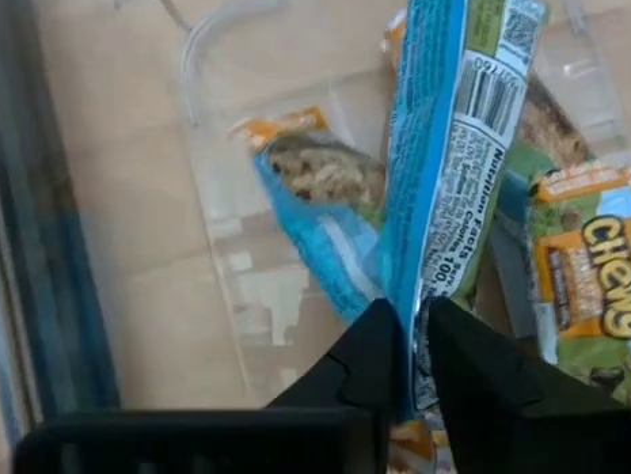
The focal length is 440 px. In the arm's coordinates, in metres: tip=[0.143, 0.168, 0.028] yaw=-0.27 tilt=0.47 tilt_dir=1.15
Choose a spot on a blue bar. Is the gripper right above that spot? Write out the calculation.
Blue bar: pixel (452, 163)
Going straight down, the gripper lands at: (407, 310)
Gap right in the image: about 0.009 m
Gap up in the image: about 0.035 m
Image right, in the arm's axes = (cos(yaw), sin(yaw)) = (cos(-0.27), sin(-0.27)) = (0.964, -0.267)
Image up, in the arm's axes = (-sin(yaw), cos(yaw)) = (0.267, 0.964)
Move = gap right * image right + gap up * image up = 0.009 * (0.964, -0.267) + 0.035 * (0.267, 0.964) = (0.018, 0.031) m
Target = tip + move = (0.143, 0.168) + (0.018, 0.031) = (0.161, 0.199) m
Length of the move = sqrt(0.018^2 + 0.031^2) = 0.036 m
Lined up (within 0.02 m)? 0.036 >= 0.02, so no
